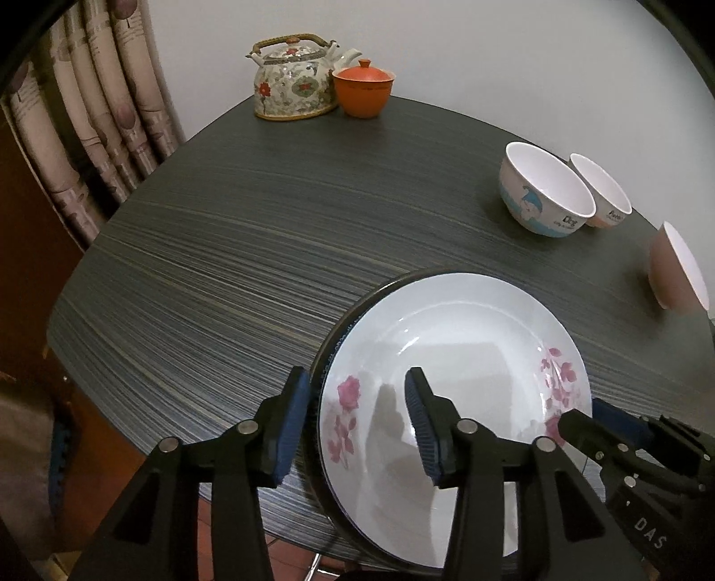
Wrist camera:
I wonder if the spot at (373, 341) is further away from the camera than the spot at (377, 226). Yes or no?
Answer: No
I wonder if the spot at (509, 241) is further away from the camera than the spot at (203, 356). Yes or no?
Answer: Yes
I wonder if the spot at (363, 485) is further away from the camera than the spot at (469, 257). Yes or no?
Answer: No
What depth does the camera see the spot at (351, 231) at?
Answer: 22.5 cm
